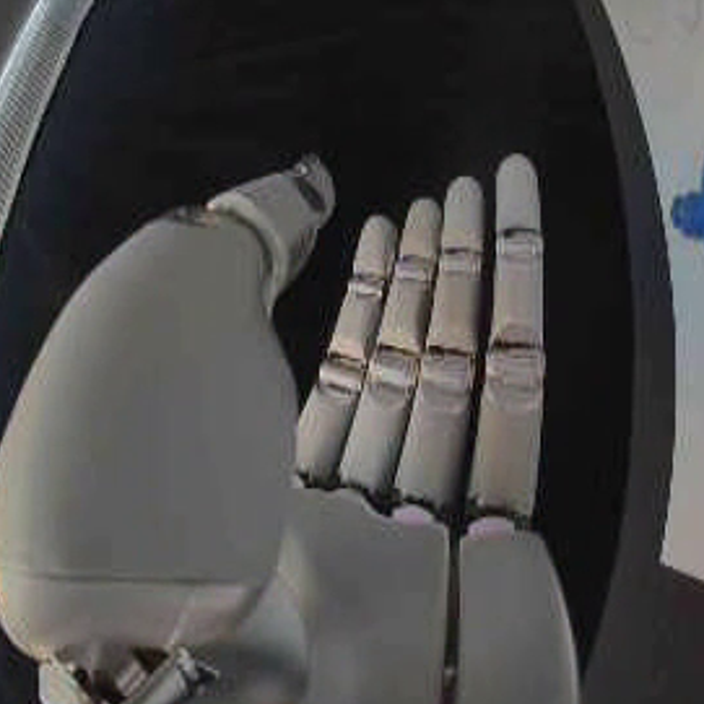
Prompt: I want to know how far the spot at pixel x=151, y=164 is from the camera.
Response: It's roughly 73.0 cm from the lens.

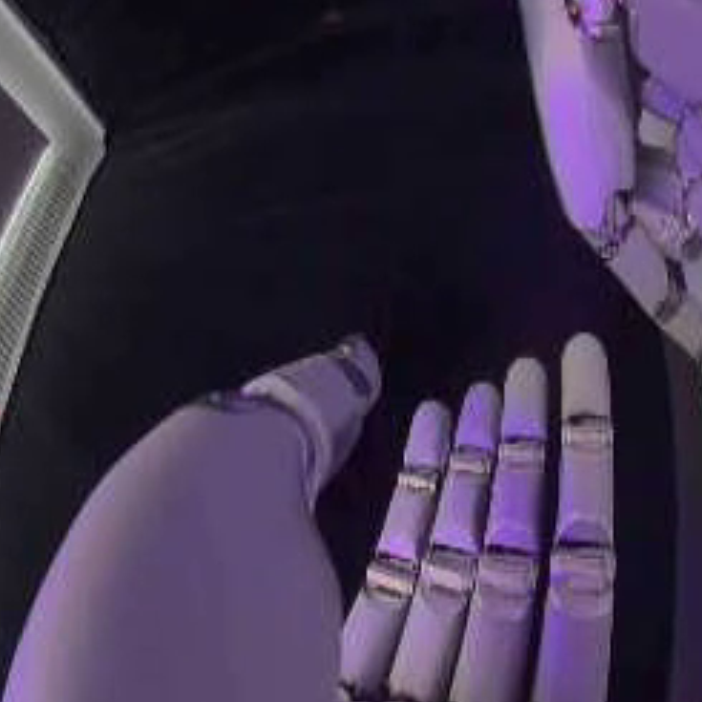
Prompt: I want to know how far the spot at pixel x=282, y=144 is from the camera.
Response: It's roughly 101.0 cm from the lens.

